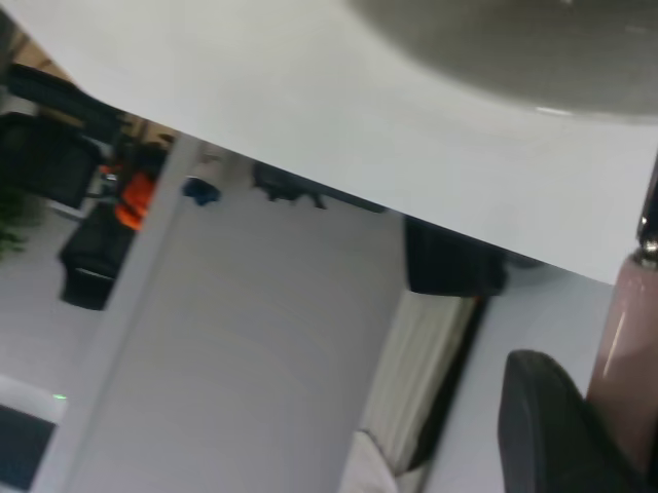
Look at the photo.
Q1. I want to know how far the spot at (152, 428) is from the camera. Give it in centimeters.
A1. 159.2

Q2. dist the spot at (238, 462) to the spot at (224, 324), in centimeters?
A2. 34.7

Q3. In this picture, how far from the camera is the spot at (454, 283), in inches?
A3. 44.8

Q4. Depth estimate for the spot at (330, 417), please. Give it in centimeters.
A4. 158.9

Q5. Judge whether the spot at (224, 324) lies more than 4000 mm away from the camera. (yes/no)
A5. no

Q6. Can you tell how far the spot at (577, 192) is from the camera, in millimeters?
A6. 443

